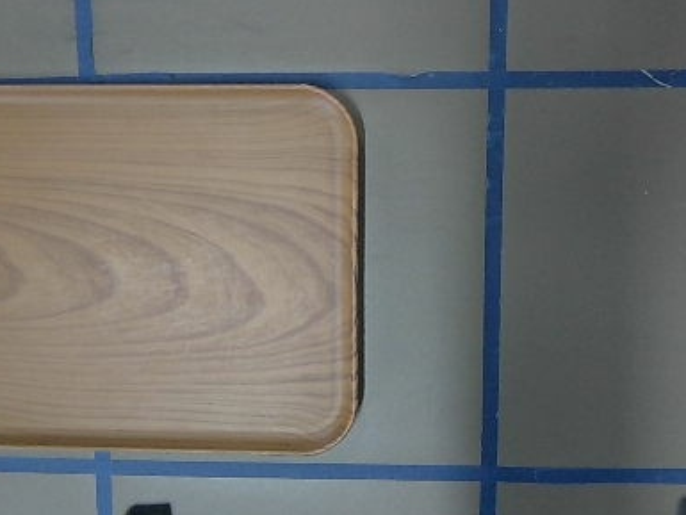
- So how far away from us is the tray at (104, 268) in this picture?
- That's 512 millimeters.
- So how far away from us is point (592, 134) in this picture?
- That's 481 millimeters.
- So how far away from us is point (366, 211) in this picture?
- That's 497 millimeters.
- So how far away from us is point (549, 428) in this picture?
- That's 511 millimeters.
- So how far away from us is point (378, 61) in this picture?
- That's 482 millimeters.
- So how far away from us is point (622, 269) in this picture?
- That's 492 millimeters.
